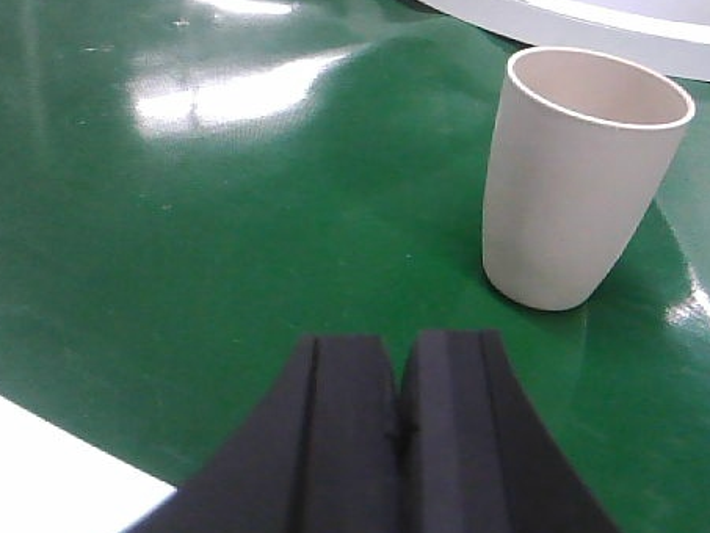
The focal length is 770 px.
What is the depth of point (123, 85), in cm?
47.6
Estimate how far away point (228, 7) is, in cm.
61.6
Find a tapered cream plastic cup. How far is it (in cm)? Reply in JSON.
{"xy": [588, 174], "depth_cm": 29.8}
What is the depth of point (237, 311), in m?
0.32
